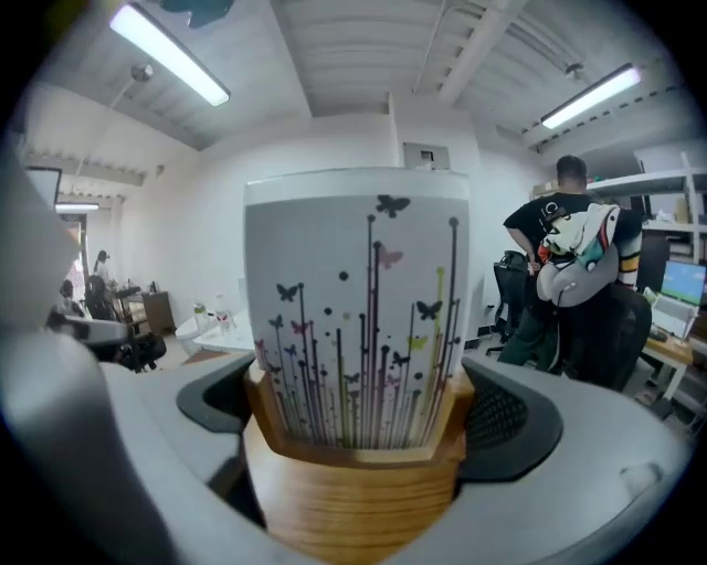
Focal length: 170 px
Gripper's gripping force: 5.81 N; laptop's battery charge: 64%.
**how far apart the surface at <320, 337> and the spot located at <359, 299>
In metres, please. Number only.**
0.026

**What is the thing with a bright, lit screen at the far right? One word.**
Laptop

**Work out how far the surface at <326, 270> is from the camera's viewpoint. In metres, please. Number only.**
0.068

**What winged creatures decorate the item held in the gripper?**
Butterflies

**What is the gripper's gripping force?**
5.81 N

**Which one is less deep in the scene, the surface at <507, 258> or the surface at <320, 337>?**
surface at <320, 337>

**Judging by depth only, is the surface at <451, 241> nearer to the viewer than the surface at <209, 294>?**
yes

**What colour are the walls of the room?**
The walls are white.

